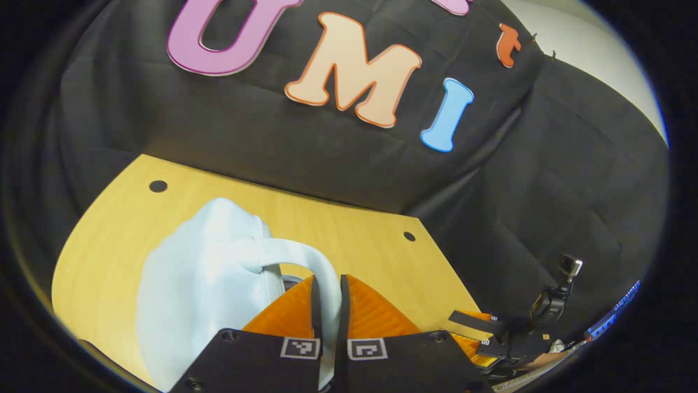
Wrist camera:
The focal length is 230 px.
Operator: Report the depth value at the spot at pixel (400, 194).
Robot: That's 84.8 centimeters.
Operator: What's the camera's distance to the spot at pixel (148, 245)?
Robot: Around 30.8 centimeters.
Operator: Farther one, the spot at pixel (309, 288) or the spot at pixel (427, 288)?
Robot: The more distant is the spot at pixel (427, 288).
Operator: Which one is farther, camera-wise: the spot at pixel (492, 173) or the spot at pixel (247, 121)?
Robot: It's the spot at pixel (492, 173).
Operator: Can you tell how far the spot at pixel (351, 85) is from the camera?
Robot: Approximately 51.3 centimeters.
